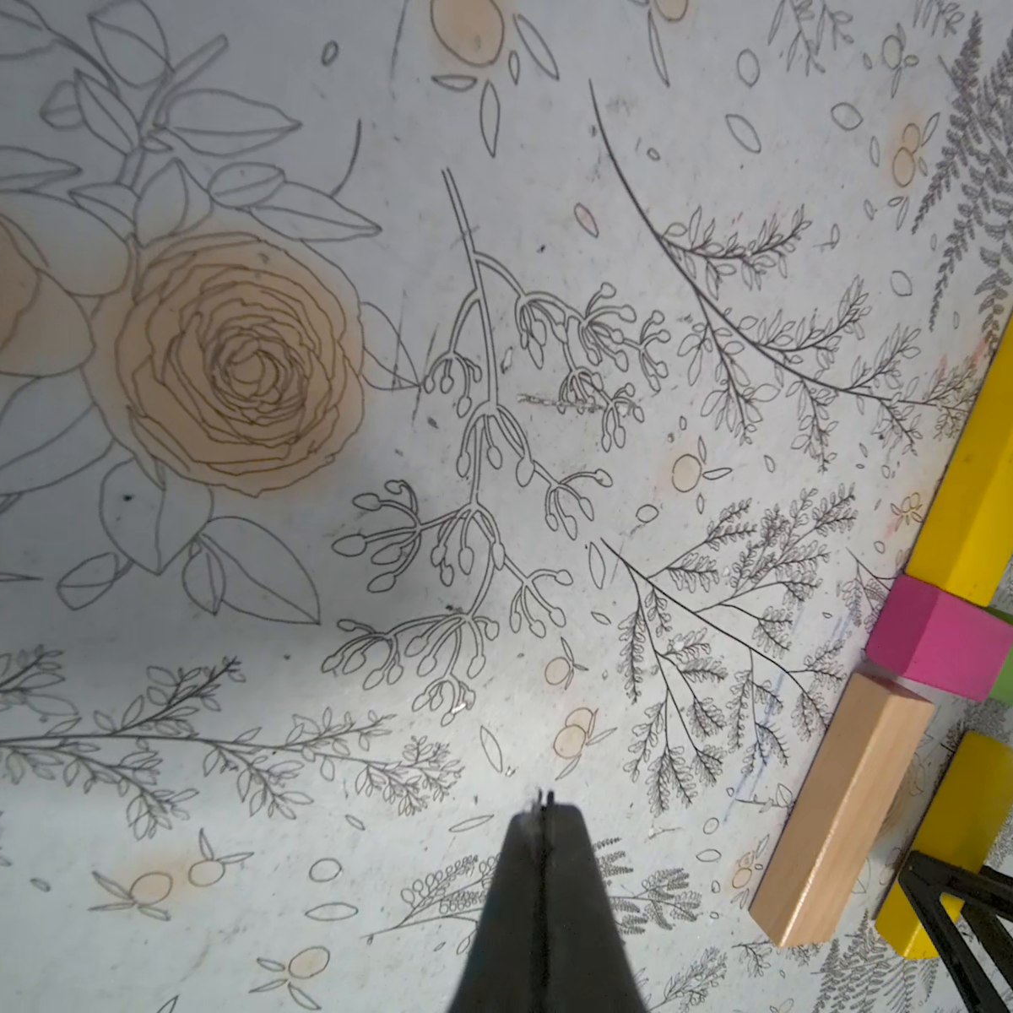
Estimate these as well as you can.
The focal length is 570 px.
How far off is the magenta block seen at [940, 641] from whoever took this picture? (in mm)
191
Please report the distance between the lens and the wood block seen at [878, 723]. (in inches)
8
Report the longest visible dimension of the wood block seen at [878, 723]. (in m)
0.10
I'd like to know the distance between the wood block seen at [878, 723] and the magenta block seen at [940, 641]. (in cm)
3
